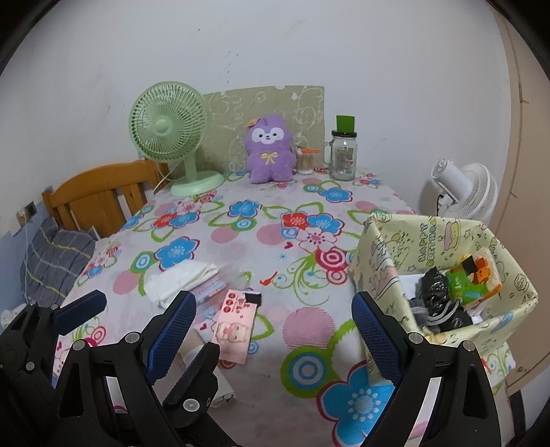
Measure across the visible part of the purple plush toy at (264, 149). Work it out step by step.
Real span: about 12.1 cm
Edges: (247, 152), (290, 146)
Apparent span = sqrt((290 - 247)^2 + (152 - 146)^2) = 43 px
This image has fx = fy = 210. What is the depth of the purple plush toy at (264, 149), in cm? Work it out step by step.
Distance = focal length * real span / apparent span = 210 * 12.1 / 43 = 59.1 cm
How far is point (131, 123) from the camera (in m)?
0.393
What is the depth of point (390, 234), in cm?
21.4
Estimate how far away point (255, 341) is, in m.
0.204
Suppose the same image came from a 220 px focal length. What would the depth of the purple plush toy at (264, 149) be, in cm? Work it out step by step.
Distance = focal length * real span / apparent span = 220 * 12.1 / 43 = 61.9 cm
